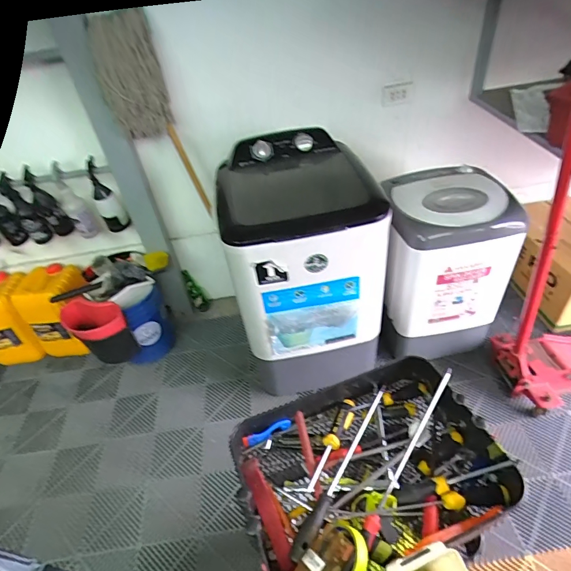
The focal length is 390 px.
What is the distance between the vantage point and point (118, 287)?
1.663m

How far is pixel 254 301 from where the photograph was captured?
122.6 centimetres

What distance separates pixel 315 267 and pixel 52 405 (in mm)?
1364

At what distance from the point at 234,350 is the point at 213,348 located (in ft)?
0.352

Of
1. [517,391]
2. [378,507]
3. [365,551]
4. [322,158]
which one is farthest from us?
[517,391]

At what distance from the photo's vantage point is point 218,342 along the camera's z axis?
1.872 m

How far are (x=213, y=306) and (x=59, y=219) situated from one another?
0.800 m

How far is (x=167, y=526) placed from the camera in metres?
1.300

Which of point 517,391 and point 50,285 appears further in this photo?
point 50,285

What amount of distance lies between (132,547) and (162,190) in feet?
4.270

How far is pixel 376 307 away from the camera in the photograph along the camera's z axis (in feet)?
4.265

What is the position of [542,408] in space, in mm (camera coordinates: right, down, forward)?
(931, 444, 1413)

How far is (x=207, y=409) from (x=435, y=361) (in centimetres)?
98.8

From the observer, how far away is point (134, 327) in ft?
5.460

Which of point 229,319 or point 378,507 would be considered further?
point 229,319

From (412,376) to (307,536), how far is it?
0.378 meters

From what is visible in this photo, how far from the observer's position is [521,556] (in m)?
1.150

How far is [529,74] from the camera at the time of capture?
2.031 m

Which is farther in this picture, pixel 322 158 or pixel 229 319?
pixel 229 319

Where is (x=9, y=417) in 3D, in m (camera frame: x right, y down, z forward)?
(-1.188, 0.570, 1.679)

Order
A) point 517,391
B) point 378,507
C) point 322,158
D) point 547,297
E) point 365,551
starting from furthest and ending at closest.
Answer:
1. point 547,297
2. point 517,391
3. point 322,158
4. point 378,507
5. point 365,551

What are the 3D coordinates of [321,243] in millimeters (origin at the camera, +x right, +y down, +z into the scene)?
(100, -116, 1079)

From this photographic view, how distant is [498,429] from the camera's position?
1425 millimetres
